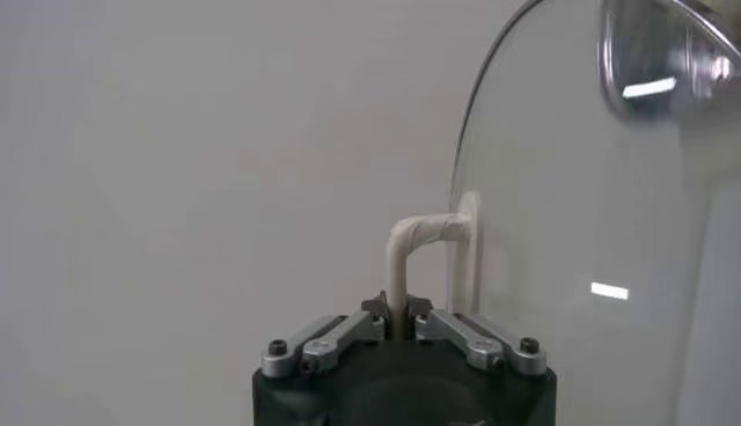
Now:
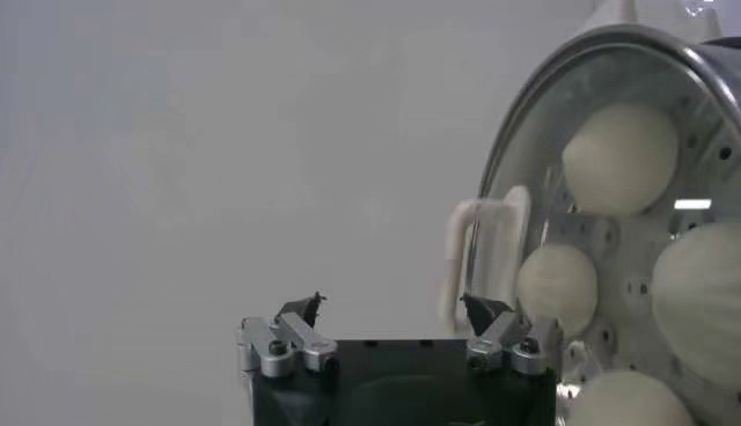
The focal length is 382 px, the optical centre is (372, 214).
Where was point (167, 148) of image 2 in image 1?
out of view
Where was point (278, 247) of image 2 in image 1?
[394, 57]
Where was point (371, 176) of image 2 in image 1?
out of view
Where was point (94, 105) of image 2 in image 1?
out of view
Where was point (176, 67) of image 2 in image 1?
out of view
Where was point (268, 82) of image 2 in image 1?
out of view
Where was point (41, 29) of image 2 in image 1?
out of view
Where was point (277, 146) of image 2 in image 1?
out of view
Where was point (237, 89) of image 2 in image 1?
out of view
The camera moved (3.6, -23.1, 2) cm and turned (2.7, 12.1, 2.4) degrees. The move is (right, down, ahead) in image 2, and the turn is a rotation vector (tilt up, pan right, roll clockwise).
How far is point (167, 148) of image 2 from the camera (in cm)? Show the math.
Same point in image 1: out of view, so can't triangulate
Estimated depth ≈ 50.4 cm
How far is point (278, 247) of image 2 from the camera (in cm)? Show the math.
Same point in image 1: (394, 57)
Lens distortion: small
Without the rotation = (394, 57) rotated by (-2.7, -12.1, -2.4) degrees = (307, 77)
Shift in y = 77 - 247 = -170 px
Pixels from centre = 77 - 214 = -137 px
Depth = (focal length * move down - pixels from centre * move ahead) / shift = (382 * (-23.1) - (-137) * 2) / (-170) = (-8824.2 - (-274)) / (-170) = -8550.2 / (-170) = 50.3 cm
